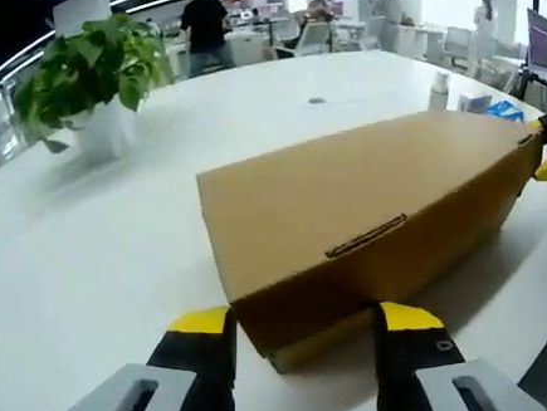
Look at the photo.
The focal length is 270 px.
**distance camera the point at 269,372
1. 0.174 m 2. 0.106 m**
1

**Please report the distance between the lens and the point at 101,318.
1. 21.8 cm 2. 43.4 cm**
1

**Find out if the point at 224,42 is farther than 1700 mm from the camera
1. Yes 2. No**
1

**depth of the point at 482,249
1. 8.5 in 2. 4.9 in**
1

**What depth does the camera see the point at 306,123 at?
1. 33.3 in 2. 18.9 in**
2

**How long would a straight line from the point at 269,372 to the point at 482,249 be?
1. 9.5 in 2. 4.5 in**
1

